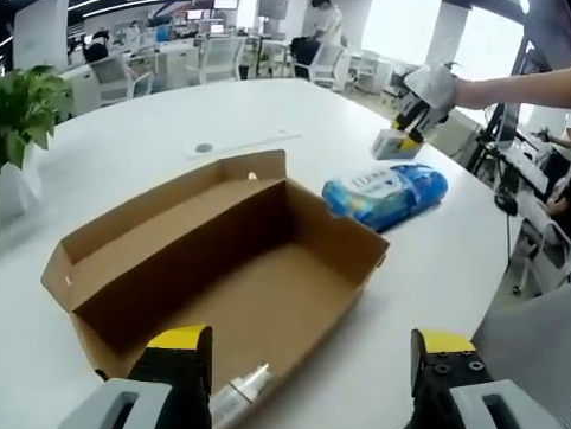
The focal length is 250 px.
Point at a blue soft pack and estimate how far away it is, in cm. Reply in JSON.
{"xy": [380, 198], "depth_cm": 36.0}
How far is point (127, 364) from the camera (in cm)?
18.3
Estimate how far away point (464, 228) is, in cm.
45.8
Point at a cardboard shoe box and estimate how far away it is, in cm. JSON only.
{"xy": [232, 249], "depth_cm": 29.3}
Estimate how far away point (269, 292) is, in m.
0.29
